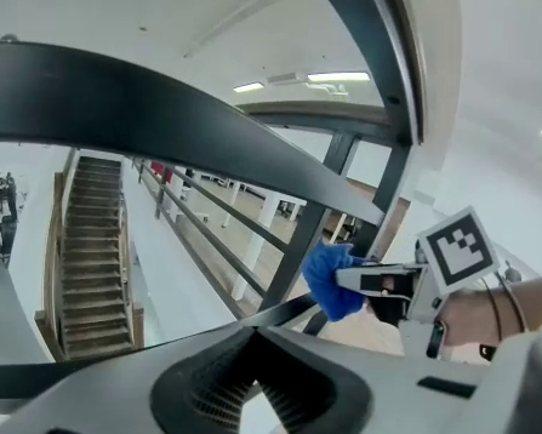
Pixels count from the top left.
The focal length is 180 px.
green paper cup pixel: not in view
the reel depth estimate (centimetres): not found
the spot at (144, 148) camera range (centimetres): 14
